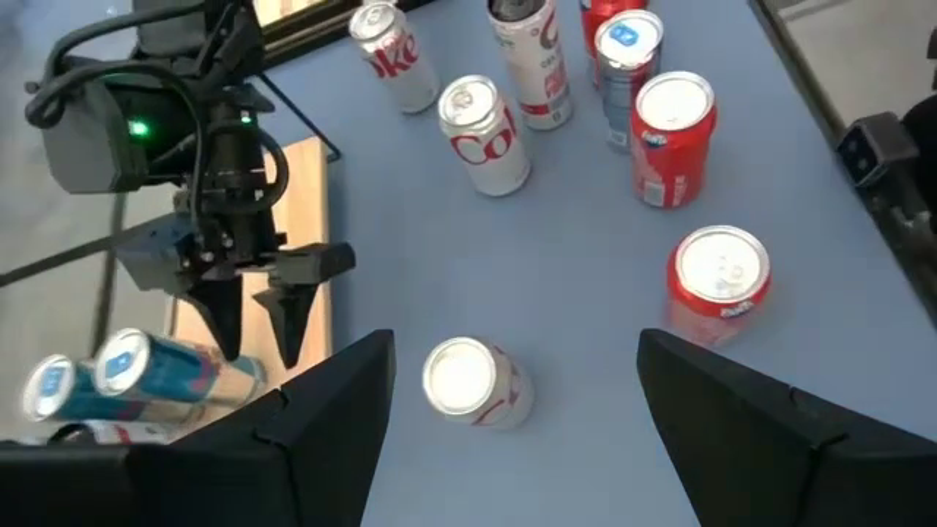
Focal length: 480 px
How much approach distance remains between the fingertips and the white can near [476, 382] (cm)?
17.6 centimeters
In the gripper's camera frame: up or down to point at the slim can near [151, 366]?
down
The slim can near [151, 366] — left of the gripper or not? True or false?
true
By how much should the gripper move forward to bring its tips level with the slim can near [151, 366] (cm)?
21.1 centimeters
For alignment with the white can near [476, 382], what lateral step should the arm take (cm)?
0.8 centimeters left
Checking alignment with the red can near [721, 264]: does the arm go left or right?
right
What is the depth gap between the gripper fingertips and the red can near [721, 264], along the approach direction only (cm)?
18.8 centimeters
